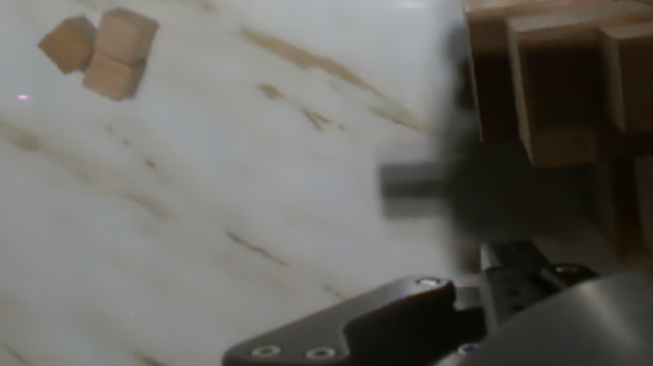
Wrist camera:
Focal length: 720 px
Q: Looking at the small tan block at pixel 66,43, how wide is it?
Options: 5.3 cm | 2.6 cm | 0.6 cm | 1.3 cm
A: 2.6 cm
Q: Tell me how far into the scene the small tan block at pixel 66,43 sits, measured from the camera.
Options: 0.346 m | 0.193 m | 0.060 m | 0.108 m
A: 0.346 m
